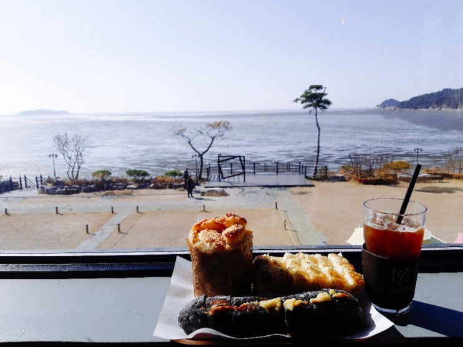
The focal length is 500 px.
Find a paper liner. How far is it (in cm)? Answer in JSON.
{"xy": [210, 335], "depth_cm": 56.6}
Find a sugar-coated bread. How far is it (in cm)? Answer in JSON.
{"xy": [221, 256], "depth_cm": 64.0}
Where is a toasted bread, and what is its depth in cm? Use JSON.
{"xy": [304, 274], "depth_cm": 63.6}
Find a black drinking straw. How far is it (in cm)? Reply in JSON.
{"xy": [408, 194], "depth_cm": 64.9}
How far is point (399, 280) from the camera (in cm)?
60.7
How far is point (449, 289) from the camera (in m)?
0.714
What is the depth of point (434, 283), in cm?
73.4
